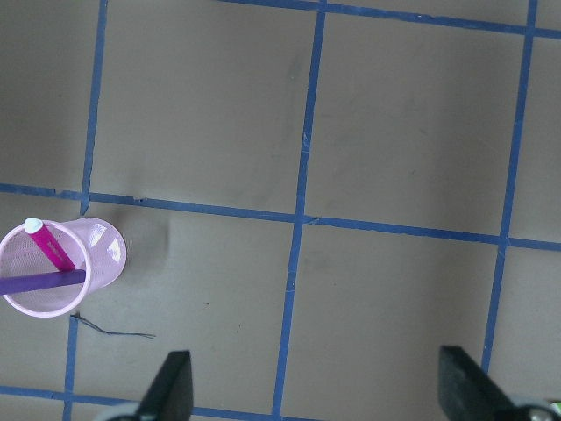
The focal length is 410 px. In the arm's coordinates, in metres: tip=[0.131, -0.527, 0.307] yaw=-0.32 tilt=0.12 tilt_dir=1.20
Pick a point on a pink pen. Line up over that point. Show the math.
Pink pen: at (33, 225)
Where the gripper would land: (292, 263)
Offset right in the image ≈ -0.229 m
Offset up in the image ≈ 0.053 m
Image right, in the arm's axes = (cos(yaw), sin(yaw)) = (cos(-0.32), sin(-0.32)) = (0.949, -0.315)
Image up, in the arm's axes = (-sin(yaw), cos(yaw)) = (0.315, 0.949)
Move = offset right * image right + offset up * image up = -0.229 * (0.949, -0.315) + 0.053 * (0.315, 0.949) = (-0.201, 0.122) m
Target = tip + move = (0.131, -0.527) + (-0.201, 0.122) = (-0.070, -0.405) m
Length of the move = sqrt((-0.201)^2 + 0.122^2) = 0.235 m
Lined up already (within 0.02 m)? 0.235 >= 0.02, so no
